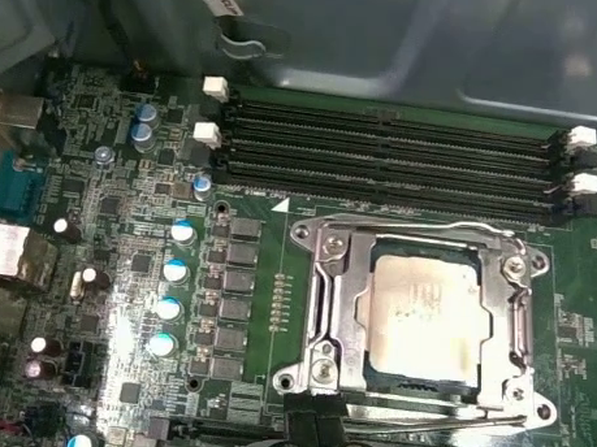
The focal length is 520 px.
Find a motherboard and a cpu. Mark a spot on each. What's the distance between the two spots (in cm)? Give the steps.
Motherboard: at (129, 228), depth ≈ 20.0 cm
Cpu: at (429, 315), depth ≈ 18.8 cm
Offset across the image ≈ 11.8 cm
Depth offset = 20.0 - 18.8 = 1.2 cm
Straight-line distance = sqrt(offset across the image^2 + depth offset^2) = sqrt(11.8^2 + 1.2^2) = 11.9 cm
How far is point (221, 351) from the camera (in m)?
0.19
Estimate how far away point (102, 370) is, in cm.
18.3
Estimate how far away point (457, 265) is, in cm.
19.5
